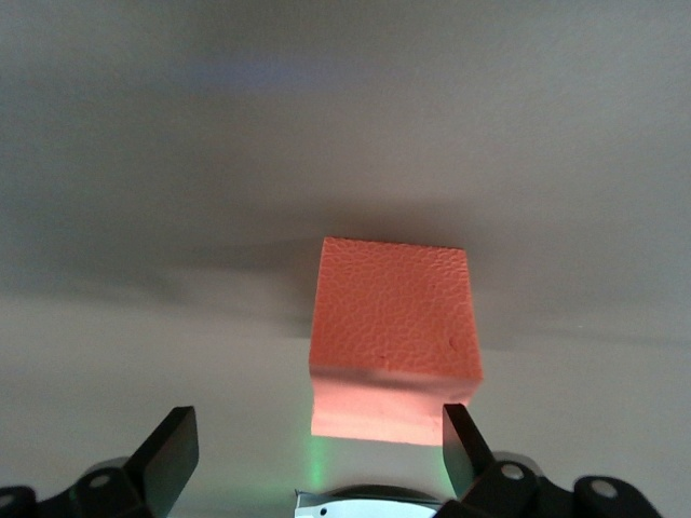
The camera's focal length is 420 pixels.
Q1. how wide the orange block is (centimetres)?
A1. 5.7

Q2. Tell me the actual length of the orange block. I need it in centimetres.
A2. 8.1

